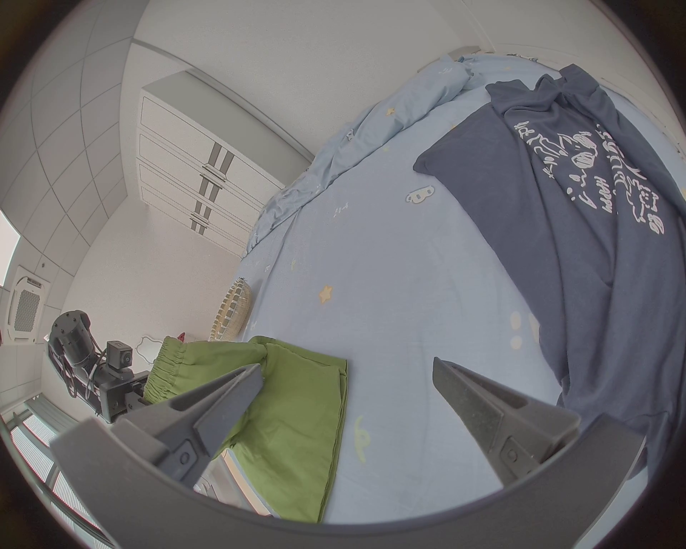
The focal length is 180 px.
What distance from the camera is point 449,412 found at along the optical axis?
12.5 centimetres

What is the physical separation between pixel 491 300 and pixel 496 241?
6.4cm

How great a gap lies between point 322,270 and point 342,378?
223 mm

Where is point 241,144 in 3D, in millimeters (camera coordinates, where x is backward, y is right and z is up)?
(-1101, -755, 978)

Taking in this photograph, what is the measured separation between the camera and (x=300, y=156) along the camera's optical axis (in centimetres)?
153.7

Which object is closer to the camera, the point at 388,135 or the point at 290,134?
the point at 388,135

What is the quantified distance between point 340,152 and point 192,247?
263.0cm

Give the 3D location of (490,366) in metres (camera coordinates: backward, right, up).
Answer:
(-0.122, 0.125, -0.077)

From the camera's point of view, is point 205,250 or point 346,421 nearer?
point 346,421

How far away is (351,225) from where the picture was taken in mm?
391

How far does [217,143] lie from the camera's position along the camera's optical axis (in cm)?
101.4

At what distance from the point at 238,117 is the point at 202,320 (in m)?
2.987

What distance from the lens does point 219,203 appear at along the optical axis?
5.114 ft

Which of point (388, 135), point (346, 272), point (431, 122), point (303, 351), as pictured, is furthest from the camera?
point (388, 135)

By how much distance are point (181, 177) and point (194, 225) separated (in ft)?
2.613

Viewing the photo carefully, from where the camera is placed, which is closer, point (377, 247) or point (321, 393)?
point (321, 393)

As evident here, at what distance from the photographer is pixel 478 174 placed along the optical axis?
203 mm

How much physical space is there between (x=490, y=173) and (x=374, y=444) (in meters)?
0.357

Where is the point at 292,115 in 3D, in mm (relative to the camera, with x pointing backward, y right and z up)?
(-1234, -421, 1344)

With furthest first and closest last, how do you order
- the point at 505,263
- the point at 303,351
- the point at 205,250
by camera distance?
the point at 205,250, the point at 303,351, the point at 505,263

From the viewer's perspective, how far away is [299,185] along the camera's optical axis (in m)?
0.748

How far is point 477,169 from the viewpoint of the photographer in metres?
0.206

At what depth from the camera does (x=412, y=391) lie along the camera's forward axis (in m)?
0.159
